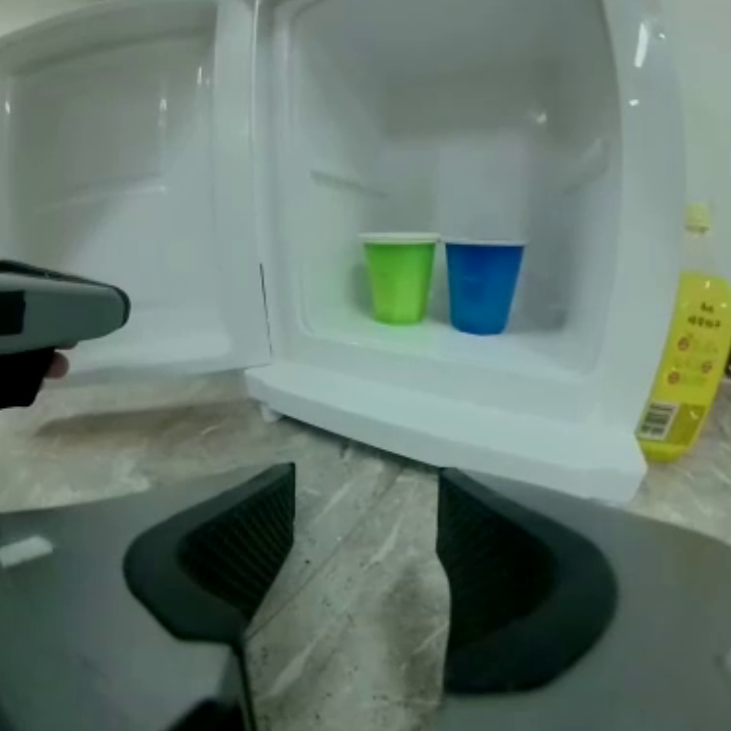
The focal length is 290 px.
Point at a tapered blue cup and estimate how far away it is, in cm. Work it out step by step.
Location: (483, 270)
Endpoints: (448, 286), (515, 288)
Size in the image = sqrt((515 - 448)^2 + (288 - 286)^2) = 67 px
True size: about 5.4 cm
Distance = focal length * true size / size in the image = 290 * 5.4 / 67 = 23.4 cm
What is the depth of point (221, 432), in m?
0.24
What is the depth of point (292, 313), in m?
0.25
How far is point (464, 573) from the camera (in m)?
0.07
